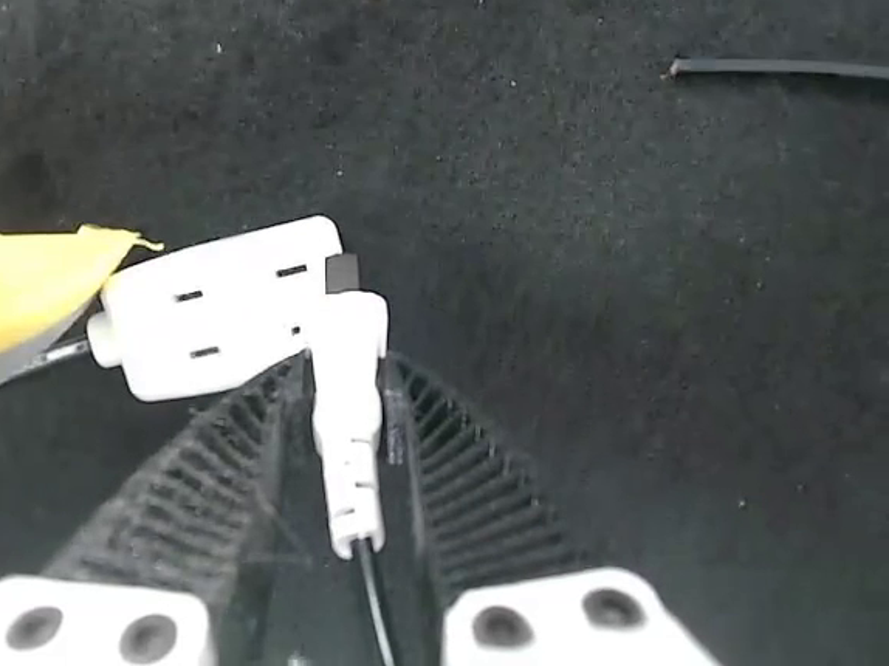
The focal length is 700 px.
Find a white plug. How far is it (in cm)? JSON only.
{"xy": [347, 332], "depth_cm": 12.5}
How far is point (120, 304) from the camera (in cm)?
14.4
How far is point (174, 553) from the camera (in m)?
0.083
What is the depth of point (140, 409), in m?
0.160
